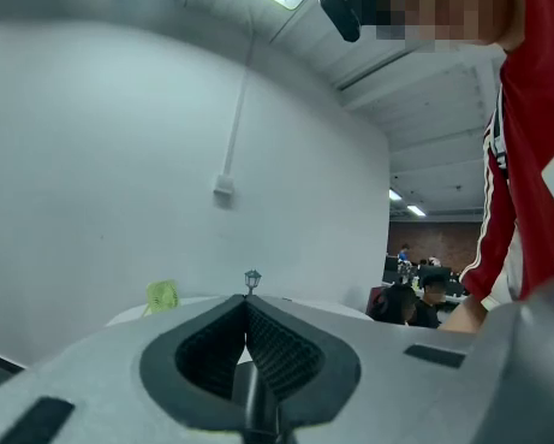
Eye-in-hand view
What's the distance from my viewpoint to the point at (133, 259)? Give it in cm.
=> It's 66.7 cm away.
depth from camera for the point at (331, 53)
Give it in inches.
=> Around 45.1 in.
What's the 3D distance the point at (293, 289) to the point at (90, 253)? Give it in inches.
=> 46.5 in
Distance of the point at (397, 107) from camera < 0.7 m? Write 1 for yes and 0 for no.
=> 0
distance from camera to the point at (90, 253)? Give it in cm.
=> The camera is 54.5 cm from the point at (90, 253).
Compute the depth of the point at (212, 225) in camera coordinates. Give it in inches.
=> It's roughly 34.9 in from the lens.
